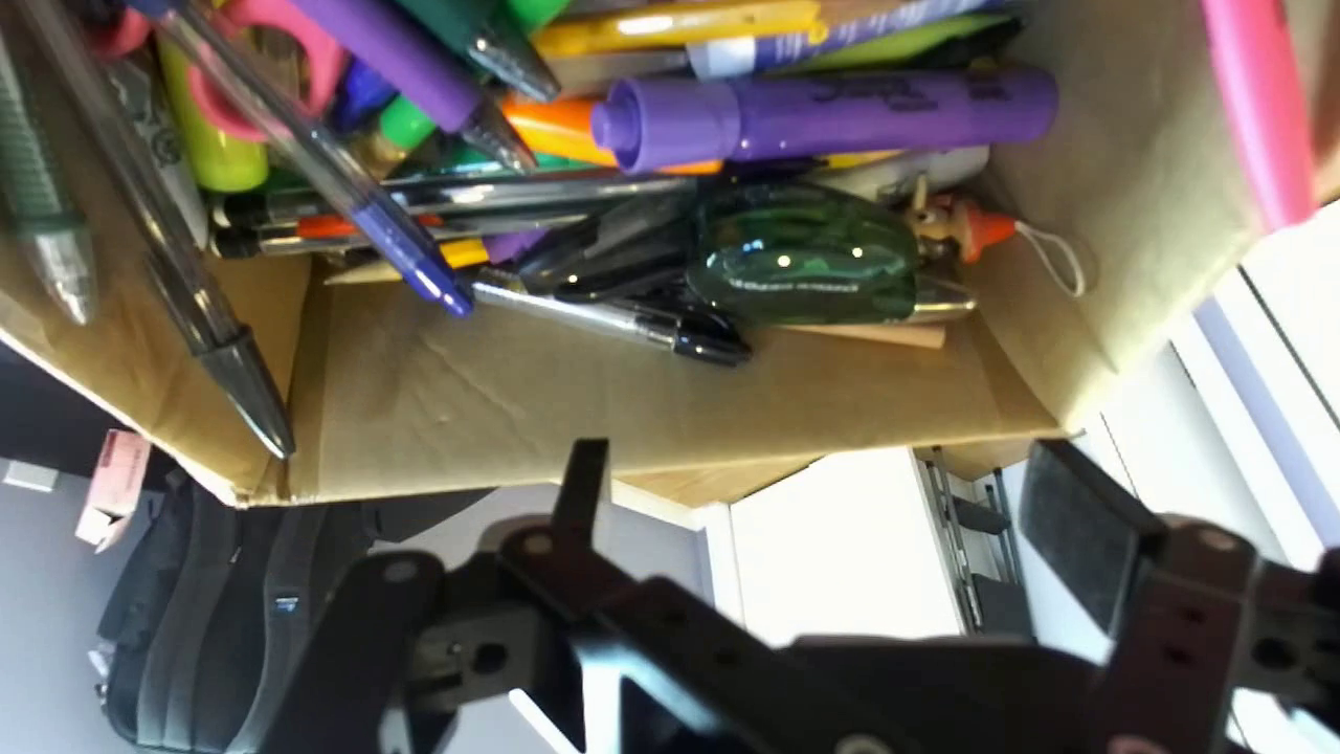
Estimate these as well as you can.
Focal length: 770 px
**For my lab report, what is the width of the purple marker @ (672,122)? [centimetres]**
1.6 cm

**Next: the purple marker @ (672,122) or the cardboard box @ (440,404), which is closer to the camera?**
The purple marker

